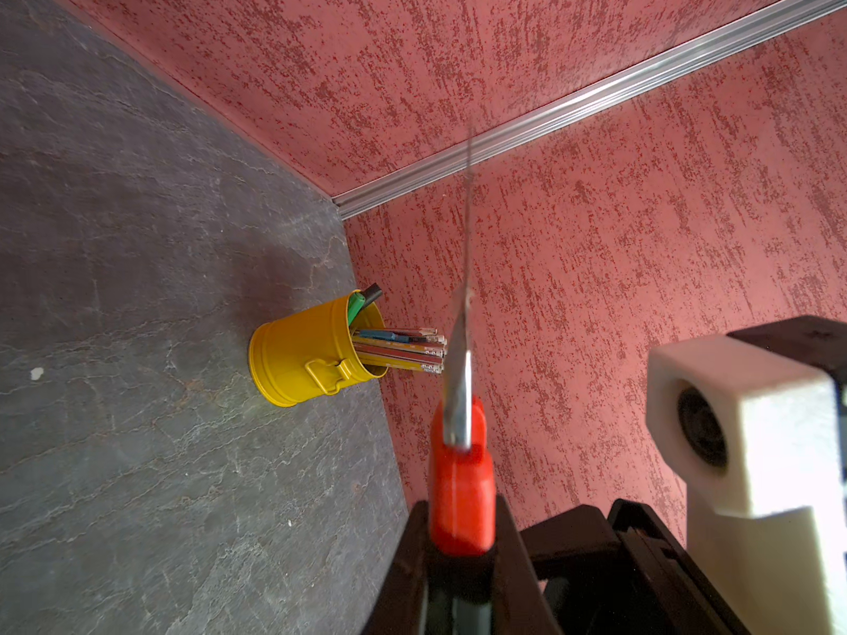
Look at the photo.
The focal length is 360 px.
camera range to the blade	7 centimetres
left-right and up-down from the gripper axis to the blade	right: 0 centimetres / up: 5 centimetres
